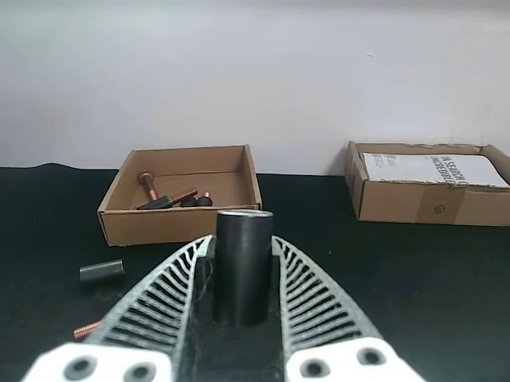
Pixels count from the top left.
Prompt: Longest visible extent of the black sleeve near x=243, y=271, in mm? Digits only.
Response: 38

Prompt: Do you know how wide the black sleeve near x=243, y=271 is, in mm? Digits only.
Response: 19

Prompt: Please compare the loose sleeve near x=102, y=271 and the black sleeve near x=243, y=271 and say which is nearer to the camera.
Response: black sleeve

